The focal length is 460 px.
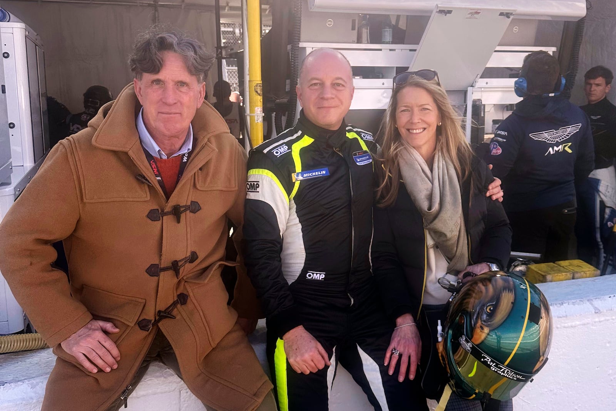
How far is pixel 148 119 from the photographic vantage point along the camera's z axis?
5.98ft

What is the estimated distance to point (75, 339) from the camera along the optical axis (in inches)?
64.1

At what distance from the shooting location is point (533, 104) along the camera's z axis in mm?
3268

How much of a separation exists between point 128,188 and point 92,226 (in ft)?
0.63

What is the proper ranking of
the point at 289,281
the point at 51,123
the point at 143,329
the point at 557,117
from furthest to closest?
the point at 51,123 > the point at 557,117 > the point at 289,281 > the point at 143,329

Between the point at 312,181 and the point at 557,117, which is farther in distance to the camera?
the point at 557,117

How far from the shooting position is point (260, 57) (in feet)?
11.4

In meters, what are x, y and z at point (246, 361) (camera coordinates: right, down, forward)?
(-0.25, 0.63, 1.85)

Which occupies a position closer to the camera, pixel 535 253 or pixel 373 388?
pixel 373 388

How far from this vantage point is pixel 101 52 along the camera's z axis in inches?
292

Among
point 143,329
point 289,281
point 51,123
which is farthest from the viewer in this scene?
point 51,123

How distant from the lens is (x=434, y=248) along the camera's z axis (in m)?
2.18

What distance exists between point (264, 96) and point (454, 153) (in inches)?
85.2

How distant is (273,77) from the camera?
3.82 meters

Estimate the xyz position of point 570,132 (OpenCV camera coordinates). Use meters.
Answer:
(1.91, -0.53, 3.33)

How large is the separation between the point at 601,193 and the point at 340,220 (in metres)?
3.32

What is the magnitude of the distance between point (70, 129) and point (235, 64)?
3922 mm

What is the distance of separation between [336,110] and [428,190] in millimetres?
567

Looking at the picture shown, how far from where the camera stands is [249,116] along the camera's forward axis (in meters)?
3.46

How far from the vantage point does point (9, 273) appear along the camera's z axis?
5.16 feet

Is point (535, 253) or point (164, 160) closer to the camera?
point (164, 160)

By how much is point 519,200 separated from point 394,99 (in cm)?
181

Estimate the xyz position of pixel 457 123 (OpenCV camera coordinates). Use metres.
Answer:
(0.74, -0.41, 2.27)
